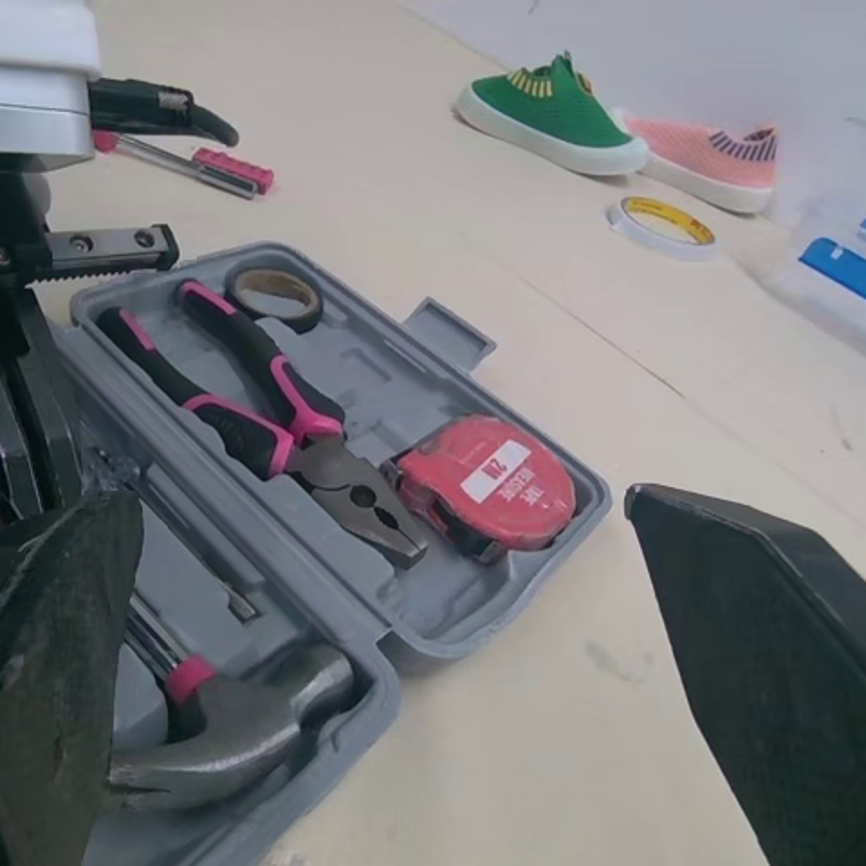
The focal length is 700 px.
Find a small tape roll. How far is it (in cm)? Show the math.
Position in the image: (269, 289)
Opposite edges: (228, 278), (321, 312)
Size in the image = √((321 - 228)² + (312 - 278)²) = 99 px
True size ≈ 4.5 cm
Depth = focal length × true size / size in the image = 700 × 4.5 / 99 = 31.8 cm
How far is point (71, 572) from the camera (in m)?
0.073
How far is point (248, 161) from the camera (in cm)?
45.3
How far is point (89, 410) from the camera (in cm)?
24.2
